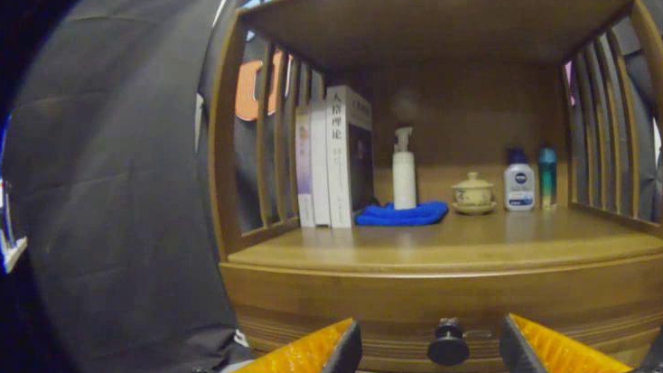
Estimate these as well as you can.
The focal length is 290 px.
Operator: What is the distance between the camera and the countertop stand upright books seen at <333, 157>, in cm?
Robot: 47.9 cm
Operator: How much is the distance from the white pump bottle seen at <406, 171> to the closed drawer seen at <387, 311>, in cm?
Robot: 35.3 cm
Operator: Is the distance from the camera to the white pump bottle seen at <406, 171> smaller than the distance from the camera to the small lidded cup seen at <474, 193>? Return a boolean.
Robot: false
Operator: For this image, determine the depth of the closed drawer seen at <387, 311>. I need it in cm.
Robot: 25.7 cm
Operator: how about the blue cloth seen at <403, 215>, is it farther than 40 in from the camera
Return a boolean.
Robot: false
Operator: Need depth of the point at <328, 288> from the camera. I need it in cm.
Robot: 28.0 cm
